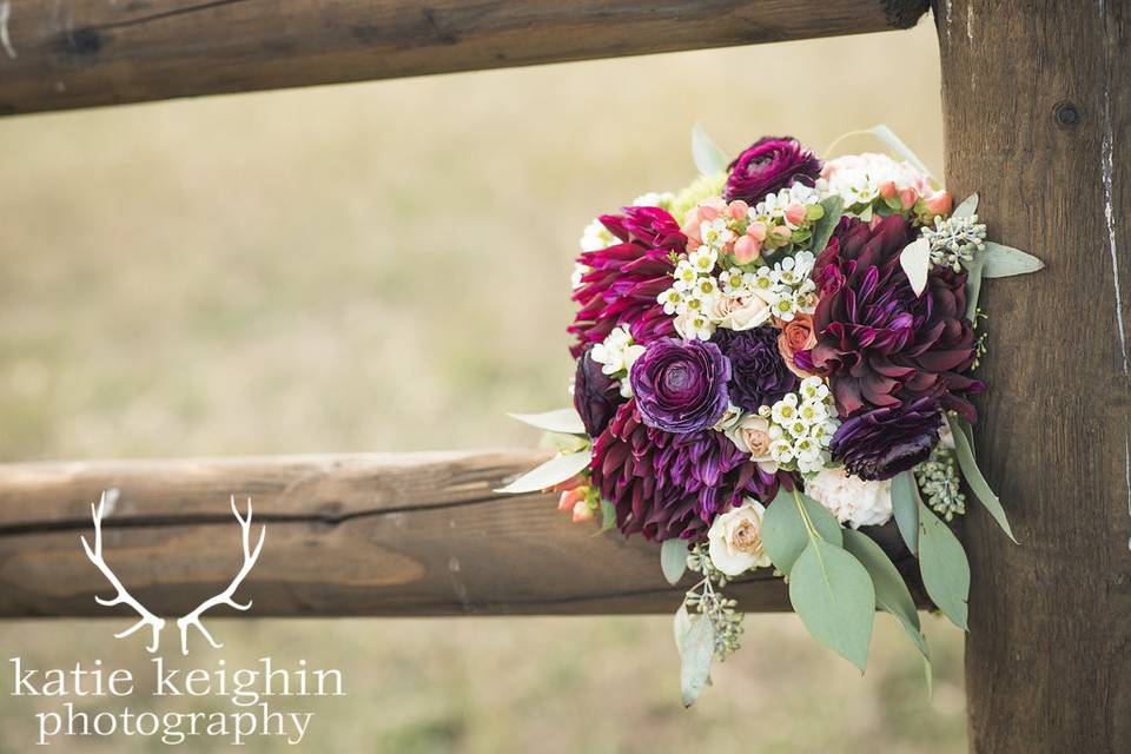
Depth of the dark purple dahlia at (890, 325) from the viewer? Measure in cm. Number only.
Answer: 76.5
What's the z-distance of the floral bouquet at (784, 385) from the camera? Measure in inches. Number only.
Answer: 31.4
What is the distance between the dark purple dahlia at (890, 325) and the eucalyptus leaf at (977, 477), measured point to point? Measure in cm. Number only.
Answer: 9.4
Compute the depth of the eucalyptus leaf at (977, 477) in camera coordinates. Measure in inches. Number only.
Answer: 30.7
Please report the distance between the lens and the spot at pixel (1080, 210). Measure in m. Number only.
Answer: 0.766
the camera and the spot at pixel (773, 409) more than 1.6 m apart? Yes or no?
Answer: no
